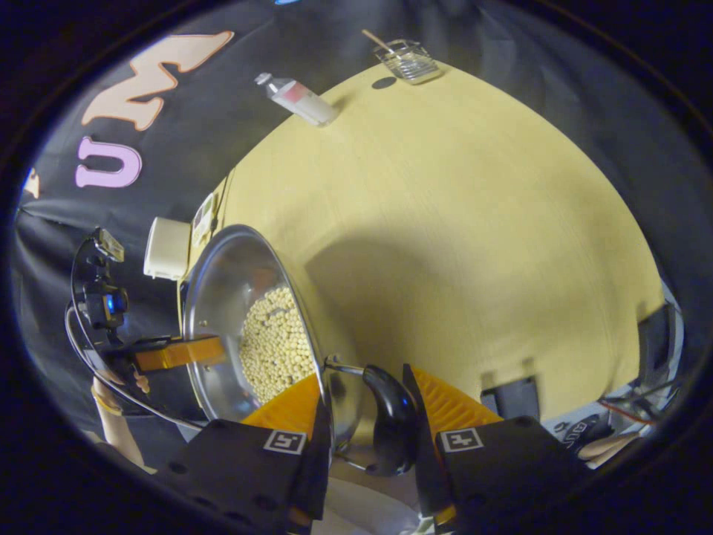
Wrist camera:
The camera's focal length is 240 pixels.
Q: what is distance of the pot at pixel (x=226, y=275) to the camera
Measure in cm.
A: About 23.9 cm.
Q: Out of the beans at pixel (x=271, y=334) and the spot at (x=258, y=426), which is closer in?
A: The spot at (x=258, y=426).
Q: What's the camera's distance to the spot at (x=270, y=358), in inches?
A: About 8.9 in.
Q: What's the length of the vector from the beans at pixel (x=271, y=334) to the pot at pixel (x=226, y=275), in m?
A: About 0.091 m.
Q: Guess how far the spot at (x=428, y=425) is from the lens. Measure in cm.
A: About 7.1 cm.
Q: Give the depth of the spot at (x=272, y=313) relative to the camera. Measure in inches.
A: About 9.3 in.
